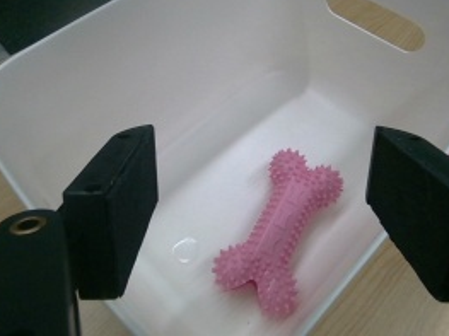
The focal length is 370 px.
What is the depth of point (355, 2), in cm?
45.9
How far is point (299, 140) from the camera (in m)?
0.333
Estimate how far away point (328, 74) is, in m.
0.343
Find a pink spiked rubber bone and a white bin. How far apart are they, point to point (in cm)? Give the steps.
Pink spiked rubber bone: at (253, 263), depth ≈ 24.0 cm
White bin: at (217, 57), depth ≈ 31.4 cm
Difference across the image ≈ 15.1 cm
Depth difference = 31.4 - 24.0 = 7.4 cm
Distance = √(difference across the image² + depth difference²) = √(15.1² + 7.4²) = 16.8 cm
